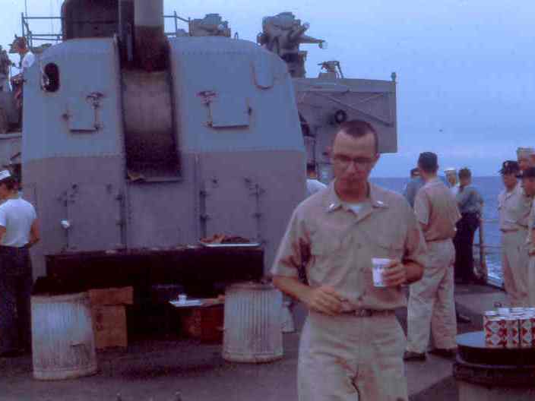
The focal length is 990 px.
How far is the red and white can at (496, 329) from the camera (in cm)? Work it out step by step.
Edges: (494, 315), (494, 347)
True size ≈ 16.6 cm
Size in the image = 347 - 315 = 32 px
Depth = focal length * true size / size in the image = 990 * 16.6 / 32 = 513.6 cm
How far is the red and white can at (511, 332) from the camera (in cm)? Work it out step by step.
Edges: (512, 317), (512, 348)
True size ≈ 16.3 cm
Size in the image = 348 - 317 = 31 px
Depth = focal length * true size / size in the image = 990 * 16.3 / 31 = 520.5 cm
